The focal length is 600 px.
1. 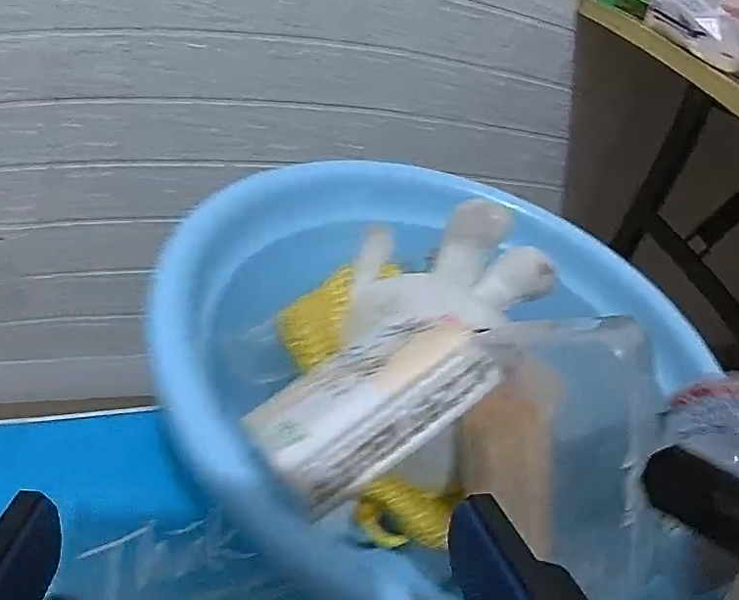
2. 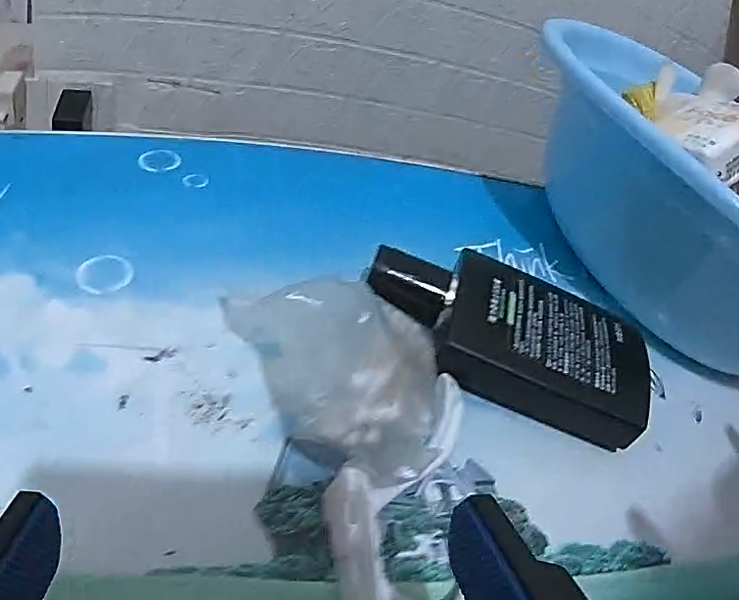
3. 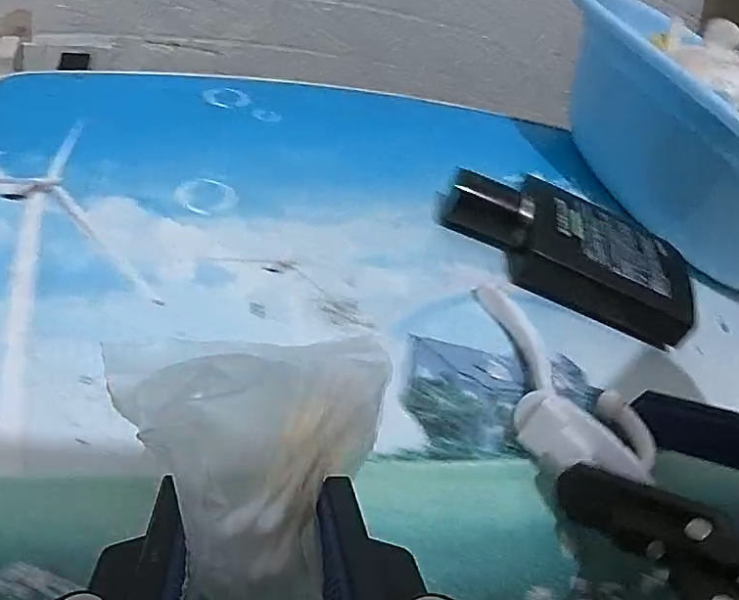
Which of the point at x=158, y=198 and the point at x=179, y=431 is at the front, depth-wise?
the point at x=179, y=431
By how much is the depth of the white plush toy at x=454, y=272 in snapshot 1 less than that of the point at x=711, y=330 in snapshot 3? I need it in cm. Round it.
4 cm
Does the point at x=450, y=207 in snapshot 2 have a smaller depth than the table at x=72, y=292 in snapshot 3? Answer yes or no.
no
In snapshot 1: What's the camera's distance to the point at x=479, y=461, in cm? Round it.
18 cm
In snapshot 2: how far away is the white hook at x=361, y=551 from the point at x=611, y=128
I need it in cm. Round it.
20 cm
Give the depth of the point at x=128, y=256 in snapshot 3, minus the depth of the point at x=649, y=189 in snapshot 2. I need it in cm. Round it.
-5 cm
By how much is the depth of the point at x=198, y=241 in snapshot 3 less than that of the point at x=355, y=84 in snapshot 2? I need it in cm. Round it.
52 cm
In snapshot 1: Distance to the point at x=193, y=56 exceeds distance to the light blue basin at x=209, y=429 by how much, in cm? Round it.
40 cm
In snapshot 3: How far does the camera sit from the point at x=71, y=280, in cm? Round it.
17 cm
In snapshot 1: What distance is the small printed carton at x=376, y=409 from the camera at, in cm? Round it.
15 cm
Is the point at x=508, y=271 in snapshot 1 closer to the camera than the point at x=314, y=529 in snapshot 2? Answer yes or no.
no
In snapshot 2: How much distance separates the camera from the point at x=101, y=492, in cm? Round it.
15 cm
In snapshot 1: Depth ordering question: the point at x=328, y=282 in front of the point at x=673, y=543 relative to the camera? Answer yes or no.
no
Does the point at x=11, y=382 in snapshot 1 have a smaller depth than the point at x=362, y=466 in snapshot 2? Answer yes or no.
no
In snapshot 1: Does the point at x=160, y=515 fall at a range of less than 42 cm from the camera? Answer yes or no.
yes
